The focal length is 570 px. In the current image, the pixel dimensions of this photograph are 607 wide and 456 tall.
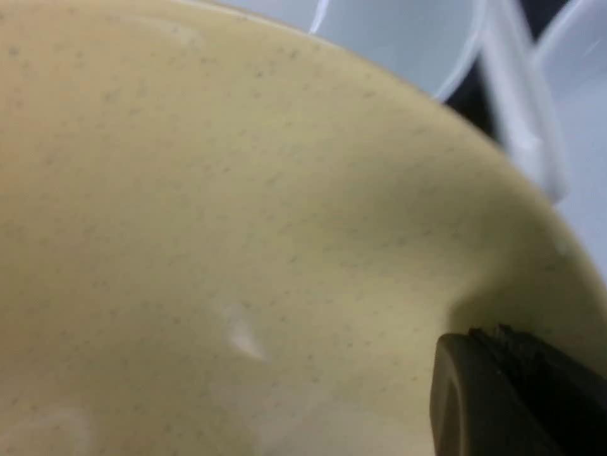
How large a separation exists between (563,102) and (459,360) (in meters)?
0.133

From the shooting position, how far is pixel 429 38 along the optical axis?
0.159 metres

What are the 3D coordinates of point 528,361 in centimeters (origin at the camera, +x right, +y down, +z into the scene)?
(3.7, 2.2, 9.5)

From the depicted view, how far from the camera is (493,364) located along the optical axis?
9.3 cm

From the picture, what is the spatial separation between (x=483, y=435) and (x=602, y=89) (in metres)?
0.164

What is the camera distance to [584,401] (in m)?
0.082

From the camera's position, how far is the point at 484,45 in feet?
0.515

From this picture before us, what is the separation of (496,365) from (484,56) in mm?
95

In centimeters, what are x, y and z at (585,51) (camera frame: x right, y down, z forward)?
(9.0, -5.6, 18.9)

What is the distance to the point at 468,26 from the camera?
155mm

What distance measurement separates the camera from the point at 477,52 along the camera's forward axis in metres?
0.156

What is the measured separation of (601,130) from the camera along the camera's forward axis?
0.660 feet

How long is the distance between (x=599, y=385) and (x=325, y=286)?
5.0 cm

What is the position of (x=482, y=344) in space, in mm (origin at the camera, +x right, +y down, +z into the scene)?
(31, 20, 101)

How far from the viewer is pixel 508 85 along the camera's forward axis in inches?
6.35

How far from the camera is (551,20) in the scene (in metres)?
0.173

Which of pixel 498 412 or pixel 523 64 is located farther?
pixel 523 64
